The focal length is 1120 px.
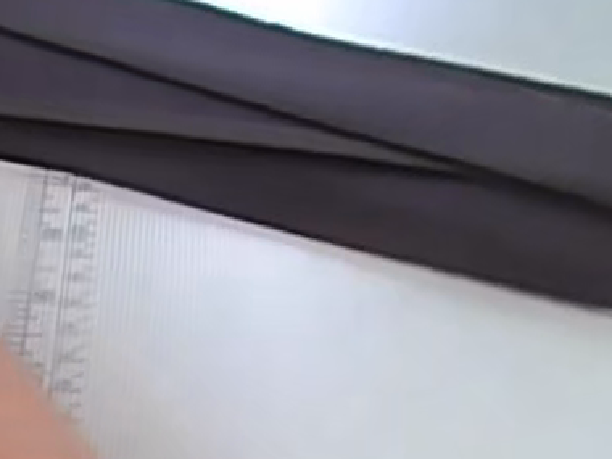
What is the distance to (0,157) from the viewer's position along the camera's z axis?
1.113 feet

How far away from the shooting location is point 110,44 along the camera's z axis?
38.6 centimetres

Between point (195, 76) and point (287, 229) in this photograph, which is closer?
point (287, 229)

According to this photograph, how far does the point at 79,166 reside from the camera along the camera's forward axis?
0.340m

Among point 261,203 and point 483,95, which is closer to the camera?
point 261,203

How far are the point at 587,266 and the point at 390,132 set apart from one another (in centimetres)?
7.5

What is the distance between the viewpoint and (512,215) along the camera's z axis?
34.8cm

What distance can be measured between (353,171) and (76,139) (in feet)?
0.284

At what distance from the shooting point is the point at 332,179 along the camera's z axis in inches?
13.83

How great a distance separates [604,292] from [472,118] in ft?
0.254

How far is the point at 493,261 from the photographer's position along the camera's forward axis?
334 millimetres

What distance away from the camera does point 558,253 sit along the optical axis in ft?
1.114

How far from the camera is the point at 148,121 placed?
14.10 inches

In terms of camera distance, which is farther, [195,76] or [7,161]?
[195,76]

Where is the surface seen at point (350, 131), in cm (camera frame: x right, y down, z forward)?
(1.4, -3.2, 36.5)

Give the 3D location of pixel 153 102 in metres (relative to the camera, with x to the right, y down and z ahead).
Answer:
(-0.050, -0.041, 0.365)

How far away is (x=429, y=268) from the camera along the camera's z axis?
0.332m

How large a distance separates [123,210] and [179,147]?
0.090ft

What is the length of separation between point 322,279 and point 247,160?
49 mm

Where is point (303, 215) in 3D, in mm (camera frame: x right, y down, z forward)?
(-1, -4, 339)

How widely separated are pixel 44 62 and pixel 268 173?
0.091 m
